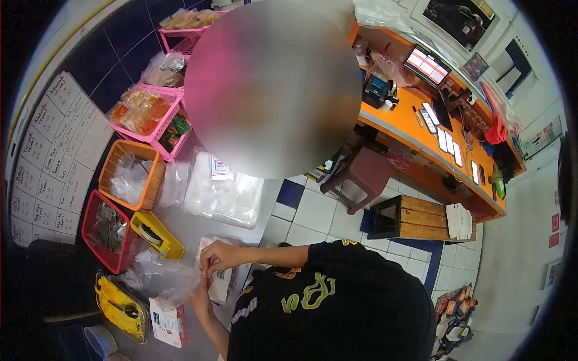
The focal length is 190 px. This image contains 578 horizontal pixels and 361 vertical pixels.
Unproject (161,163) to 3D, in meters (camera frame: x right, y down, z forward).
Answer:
(-0.444, -0.055, 0.529)

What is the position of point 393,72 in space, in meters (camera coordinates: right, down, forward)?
(0.571, -0.589, 0.775)

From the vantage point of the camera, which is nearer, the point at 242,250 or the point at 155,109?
the point at 242,250

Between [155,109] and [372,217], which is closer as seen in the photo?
[155,109]

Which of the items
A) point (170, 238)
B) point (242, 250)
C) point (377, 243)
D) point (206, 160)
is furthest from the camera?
point (377, 243)

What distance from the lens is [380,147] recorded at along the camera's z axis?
3.914 ft

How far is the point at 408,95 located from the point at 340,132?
0.535 meters

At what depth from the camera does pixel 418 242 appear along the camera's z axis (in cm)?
144.3

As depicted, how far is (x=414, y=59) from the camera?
0.629m

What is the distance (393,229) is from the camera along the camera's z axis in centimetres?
109.5

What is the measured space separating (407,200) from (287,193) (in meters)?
0.935

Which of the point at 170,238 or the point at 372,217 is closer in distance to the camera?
the point at 170,238

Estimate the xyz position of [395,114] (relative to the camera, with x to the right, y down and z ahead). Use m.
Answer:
(0.532, -0.328, 0.787)

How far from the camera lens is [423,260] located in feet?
4.505

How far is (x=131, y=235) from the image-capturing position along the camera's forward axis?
0.437 meters

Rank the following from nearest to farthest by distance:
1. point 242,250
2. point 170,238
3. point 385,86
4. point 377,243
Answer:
point 242,250 → point 170,238 → point 385,86 → point 377,243

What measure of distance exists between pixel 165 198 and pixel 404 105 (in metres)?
1.192

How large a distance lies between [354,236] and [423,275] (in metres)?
0.973

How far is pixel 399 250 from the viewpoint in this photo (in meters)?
1.405

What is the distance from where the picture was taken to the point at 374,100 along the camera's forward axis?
2.460 ft

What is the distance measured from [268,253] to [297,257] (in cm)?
6.8

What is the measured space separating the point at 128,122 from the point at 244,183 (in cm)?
45.9

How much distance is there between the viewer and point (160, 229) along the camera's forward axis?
1.531ft
